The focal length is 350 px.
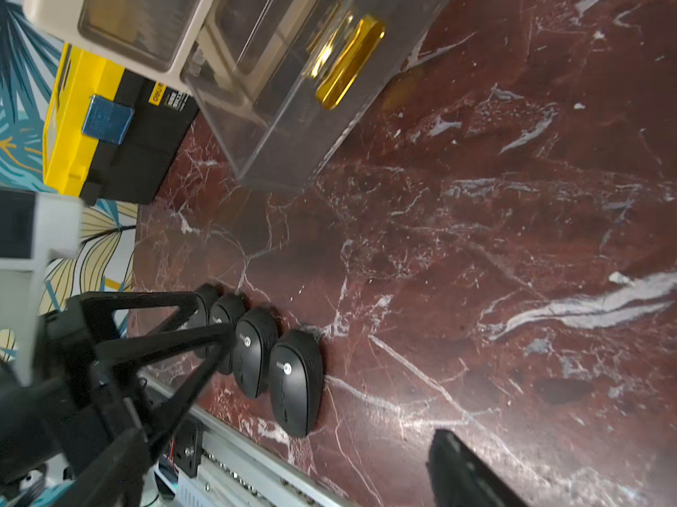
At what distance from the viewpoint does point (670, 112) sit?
0.221m

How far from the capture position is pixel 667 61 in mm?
222

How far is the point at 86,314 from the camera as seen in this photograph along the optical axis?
210 mm

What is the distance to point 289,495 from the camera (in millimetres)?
361

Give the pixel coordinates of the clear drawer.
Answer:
[278, 122]

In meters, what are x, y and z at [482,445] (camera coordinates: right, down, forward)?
(0.096, 0.124, 0.261)

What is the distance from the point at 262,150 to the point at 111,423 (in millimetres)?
162

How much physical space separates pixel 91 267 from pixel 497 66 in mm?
791

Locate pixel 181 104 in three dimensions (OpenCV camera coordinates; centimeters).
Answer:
(-25.2, -22.3, 52.0)

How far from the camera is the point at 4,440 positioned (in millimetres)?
146

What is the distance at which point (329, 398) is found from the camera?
0.342 m

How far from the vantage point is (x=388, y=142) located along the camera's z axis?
325 mm

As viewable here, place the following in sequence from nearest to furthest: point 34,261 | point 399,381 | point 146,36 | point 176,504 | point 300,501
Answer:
point 34,261 → point 146,36 → point 399,381 → point 300,501 → point 176,504

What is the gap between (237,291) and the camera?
44.8 centimetres

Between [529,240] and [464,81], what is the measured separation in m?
0.125

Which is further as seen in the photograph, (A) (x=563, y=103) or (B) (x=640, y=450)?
(A) (x=563, y=103)

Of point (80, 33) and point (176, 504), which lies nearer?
point (80, 33)

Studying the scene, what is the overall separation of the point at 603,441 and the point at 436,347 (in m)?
0.101
